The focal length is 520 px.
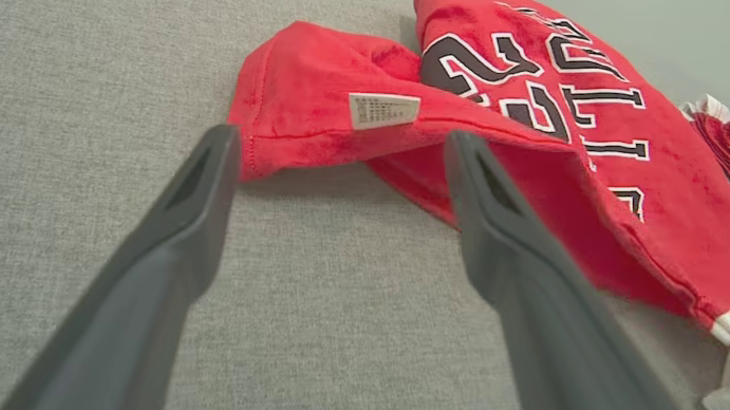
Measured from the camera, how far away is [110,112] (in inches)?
8.30

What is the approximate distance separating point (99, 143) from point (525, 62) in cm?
22.3

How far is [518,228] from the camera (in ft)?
0.269

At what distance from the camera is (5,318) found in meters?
0.159

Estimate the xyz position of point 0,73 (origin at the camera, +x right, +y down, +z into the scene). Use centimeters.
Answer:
(-15.3, -5.4, 19.7)

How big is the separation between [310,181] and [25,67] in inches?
5.30

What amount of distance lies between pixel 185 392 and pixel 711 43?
1225 mm

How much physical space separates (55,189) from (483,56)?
0.218 m

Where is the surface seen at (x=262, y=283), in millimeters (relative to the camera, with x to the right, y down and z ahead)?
(-40, 30, 203)

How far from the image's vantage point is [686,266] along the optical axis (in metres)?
0.278

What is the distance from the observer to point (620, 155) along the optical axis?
0.992 ft

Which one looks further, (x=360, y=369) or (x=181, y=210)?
(x=360, y=369)

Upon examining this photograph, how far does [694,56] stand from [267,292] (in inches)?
46.44

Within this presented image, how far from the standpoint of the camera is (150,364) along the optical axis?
0.220 feet

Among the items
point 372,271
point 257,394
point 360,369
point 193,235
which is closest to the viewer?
point 193,235

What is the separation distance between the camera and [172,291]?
0.074 metres

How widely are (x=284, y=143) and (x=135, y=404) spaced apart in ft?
0.521

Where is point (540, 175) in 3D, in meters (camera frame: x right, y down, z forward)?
(0.089, -0.016, 0.269)

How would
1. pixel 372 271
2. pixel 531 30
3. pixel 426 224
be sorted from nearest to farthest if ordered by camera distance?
pixel 372 271 → pixel 426 224 → pixel 531 30

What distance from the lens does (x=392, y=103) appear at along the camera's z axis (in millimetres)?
217

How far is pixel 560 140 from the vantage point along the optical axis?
26.9 centimetres

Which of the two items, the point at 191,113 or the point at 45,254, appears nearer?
the point at 45,254

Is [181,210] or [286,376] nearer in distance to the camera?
[181,210]
